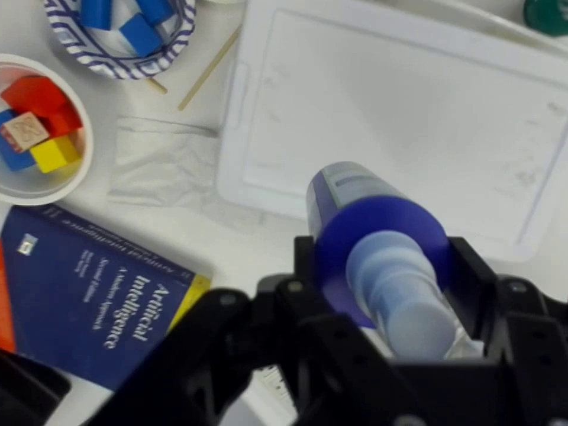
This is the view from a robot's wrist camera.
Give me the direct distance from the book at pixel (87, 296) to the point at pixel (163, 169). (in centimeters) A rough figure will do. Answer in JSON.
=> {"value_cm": 18}
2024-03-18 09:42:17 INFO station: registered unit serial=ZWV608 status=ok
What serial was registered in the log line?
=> The registered serial was ZWV608.
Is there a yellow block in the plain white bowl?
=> Yes, there is.
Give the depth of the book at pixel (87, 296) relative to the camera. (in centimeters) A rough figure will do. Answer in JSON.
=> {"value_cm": 54}
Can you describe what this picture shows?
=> A black gripper is at a blue and whitish cylindrical object above a white table with a large white-topped container, a dark blue book and bowls of colourful blocks.
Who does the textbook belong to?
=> I can't tell from the photo who owns it.
